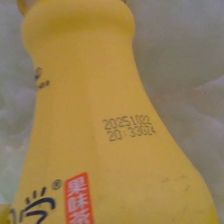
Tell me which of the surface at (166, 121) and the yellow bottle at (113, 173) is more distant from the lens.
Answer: the surface at (166, 121)
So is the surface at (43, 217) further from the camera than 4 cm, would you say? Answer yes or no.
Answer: yes
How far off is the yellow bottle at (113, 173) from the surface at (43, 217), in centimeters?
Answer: approx. 2.1 cm
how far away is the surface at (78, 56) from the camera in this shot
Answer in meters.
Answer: approx. 0.077 m
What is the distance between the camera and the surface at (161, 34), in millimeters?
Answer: approx. 113 mm
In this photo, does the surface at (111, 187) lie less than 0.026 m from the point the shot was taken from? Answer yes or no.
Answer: no
